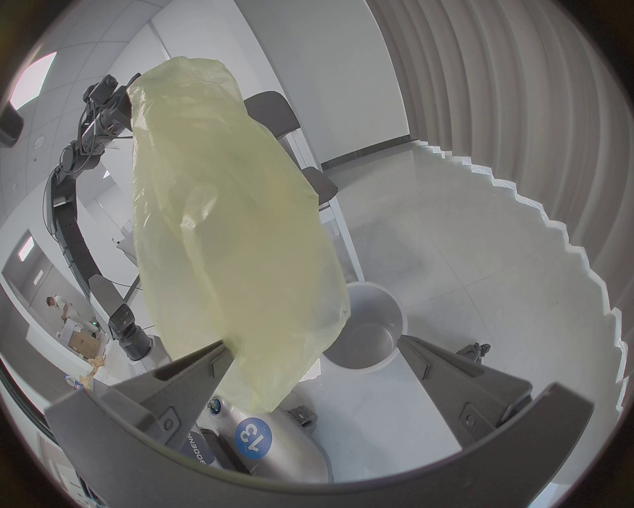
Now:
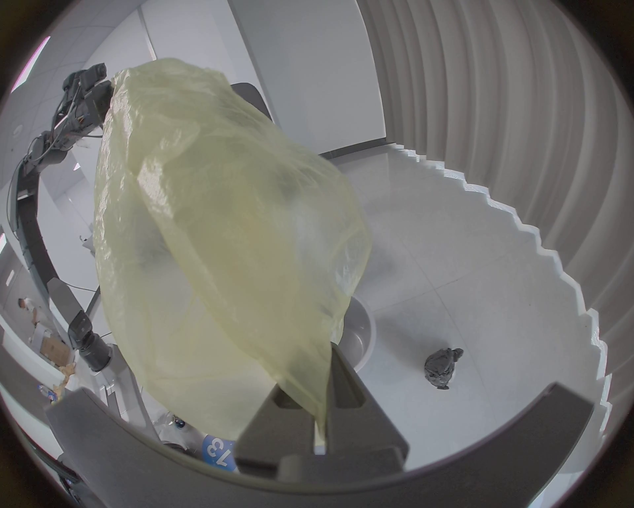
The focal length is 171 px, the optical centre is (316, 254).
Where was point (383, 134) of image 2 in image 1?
[407, 131]
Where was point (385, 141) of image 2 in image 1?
[409, 138]
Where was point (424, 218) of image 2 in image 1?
[452, 215]
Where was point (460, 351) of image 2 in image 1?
[487, 347]
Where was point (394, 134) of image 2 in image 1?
[417, 131]
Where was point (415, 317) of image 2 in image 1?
[444, 314]
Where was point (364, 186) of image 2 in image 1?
[391, 185]
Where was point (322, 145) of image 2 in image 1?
[345, 147]
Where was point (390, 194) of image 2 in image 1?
[418, 193]
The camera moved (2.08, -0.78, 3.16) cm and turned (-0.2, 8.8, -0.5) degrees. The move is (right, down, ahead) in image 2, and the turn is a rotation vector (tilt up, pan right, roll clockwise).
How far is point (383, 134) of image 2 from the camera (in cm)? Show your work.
In image 1: (407, 131)
Lens distortion: too large to triangulate
Estimated depth ≈ 167.6 cm
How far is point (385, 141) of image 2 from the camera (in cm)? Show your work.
In image 1: (409, 138)
Lens distortion: too large to triangulate
Estimated depth ≈ 173.5 cm
